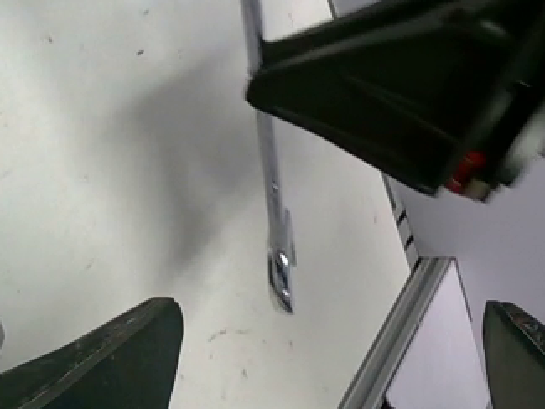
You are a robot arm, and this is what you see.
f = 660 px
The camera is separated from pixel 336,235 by 19.7 in.
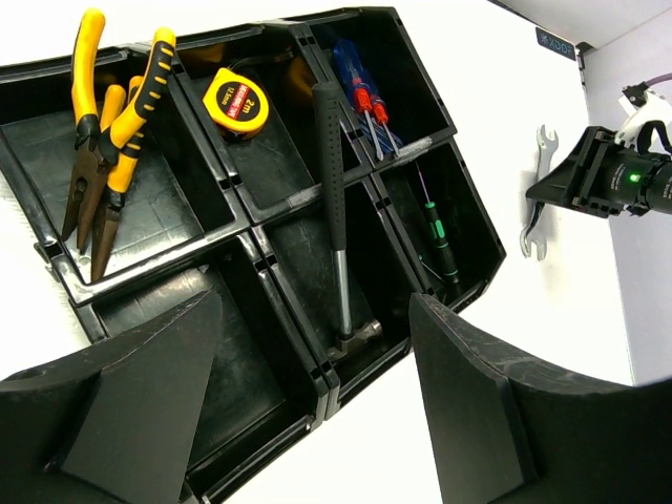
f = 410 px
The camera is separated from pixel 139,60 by 12.0 in.
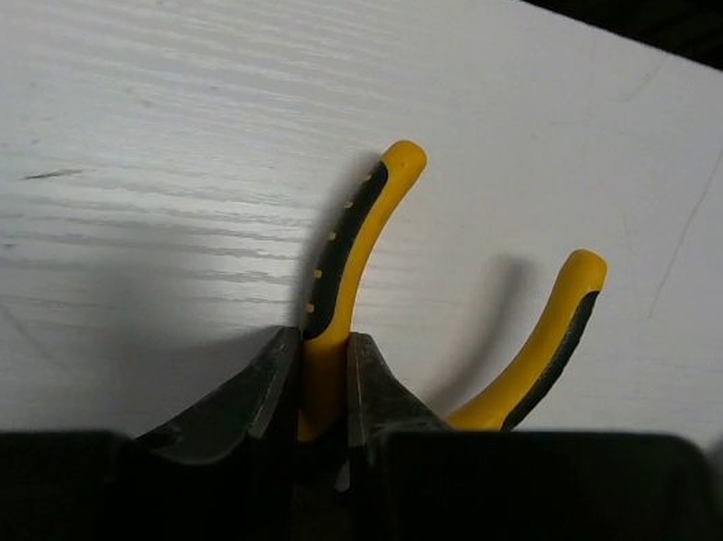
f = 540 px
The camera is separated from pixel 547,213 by 7.0 in.
